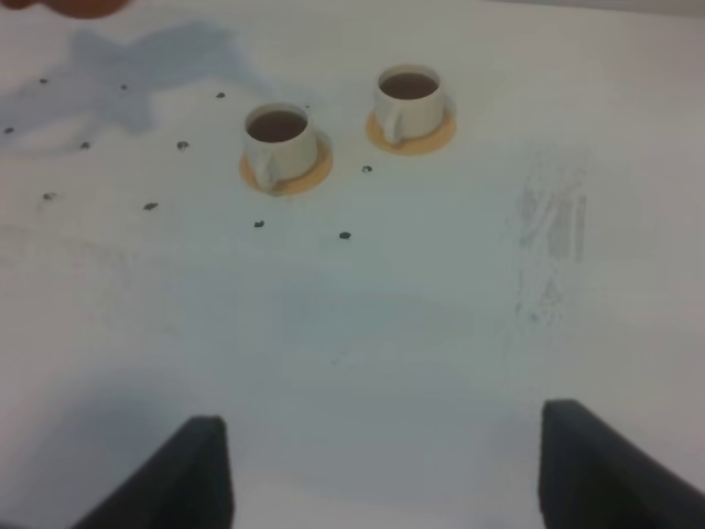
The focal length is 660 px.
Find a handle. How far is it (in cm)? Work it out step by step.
Position in the image: (392, 135)
Opposite edges: (391, 110), (393, 143)
Apparent span = √((393 - 391)² + (143 - 110)²) = 33 px
Actual span ≈ 2.6 cm
Depth = focal length × actual span / apparent span = 660 × 2.6 / 33 = 52.0 cm
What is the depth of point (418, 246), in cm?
47.1
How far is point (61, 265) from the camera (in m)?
0.485
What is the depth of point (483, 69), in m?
0.609
